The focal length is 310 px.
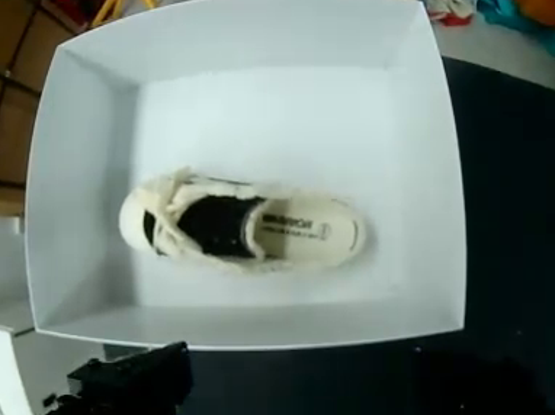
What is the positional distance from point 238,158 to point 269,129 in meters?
0.049

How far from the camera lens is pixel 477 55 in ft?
3.734

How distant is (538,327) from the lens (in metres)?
0.307

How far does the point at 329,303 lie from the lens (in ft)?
1.063

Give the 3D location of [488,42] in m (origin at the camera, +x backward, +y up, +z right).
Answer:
(-1.145, 0.902, 1.057)

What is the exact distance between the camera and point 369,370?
1.047 ft

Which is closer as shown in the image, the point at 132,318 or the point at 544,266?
the point at 132,318

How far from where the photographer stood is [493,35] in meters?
1.148

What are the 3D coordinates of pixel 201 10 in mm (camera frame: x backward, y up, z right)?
(-242, 188, -74)

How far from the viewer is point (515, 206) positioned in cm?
33.0

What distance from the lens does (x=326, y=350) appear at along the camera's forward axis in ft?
1.068

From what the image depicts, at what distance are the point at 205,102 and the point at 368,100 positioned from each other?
0.199m

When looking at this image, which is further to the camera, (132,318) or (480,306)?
(480,306)

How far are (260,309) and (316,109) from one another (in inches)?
9.36

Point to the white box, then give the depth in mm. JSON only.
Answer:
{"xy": [249, 322], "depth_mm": 266}

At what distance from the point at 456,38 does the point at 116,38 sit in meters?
1.508

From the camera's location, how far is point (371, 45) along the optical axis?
1.001ft

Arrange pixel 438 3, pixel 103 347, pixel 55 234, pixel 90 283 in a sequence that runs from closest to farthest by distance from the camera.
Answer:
pixel 55 234 → pixel 90 283 → pixel 103 347 → pixel 438 3
